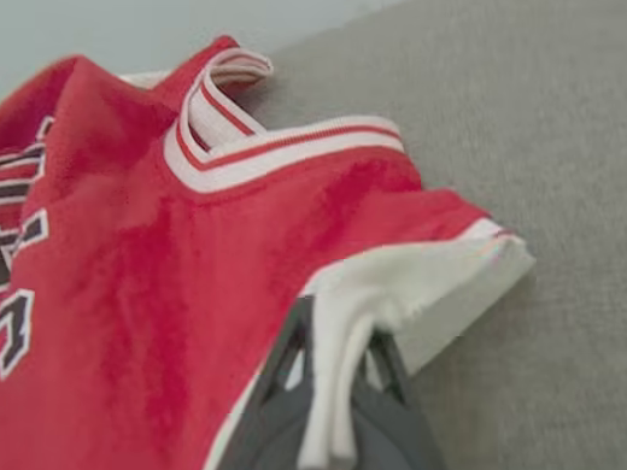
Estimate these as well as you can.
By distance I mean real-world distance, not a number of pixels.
Q1. The spot at [610, 98] and the spot at [271, 36]: distance? Reply in plain English.
A1. The distance of the spot at [610, 98] from the spot at [271, 36] is about 0.485 m.

Q2. Distance of the spot at [223, 371] from the lens? Reply in plain English.
A2. The scene depth at the spot at [223, 371] is 0.167 m.

Q3. depth check: the spot at [610, 98] vs the spot at [271, 36], which is farther
Reply in plain English.
A3. Checking the spot at [610, 98] against the spot at [271, 36], the farther from the camera turns out to be the spot at [271, 36].

Q4. Taking 0.5 m as the threshold, is the spot at [441, 133] beyond it from the camera?
A4. No

Q5. Distance, the spot at [441, 133] to the spot at [223, 371]? Reply in plain English.
A5. Taking depth into account, the spot at [441, 133] and the spot at [223, 371] are 0.117 m apart.

Q6. how far the spot at [566, 35] from the spot at [214, 188]
Reply in plain English.
A6. A string stretched from the spot at [566, 35] to the spot at [214, 188] would measure 0.153 m.

Q7. Report the depth value at the spot at [566, 35]. Reply in plain English.
A7. The z-distance from the camera to the spot at [566, 35] is 0.234 m.

Q8. The spot at [103, 370] is how far from the camera? Reply in plain English.
A8. Measured from the camera, the spot at [103, 370] is 0.170 m away.

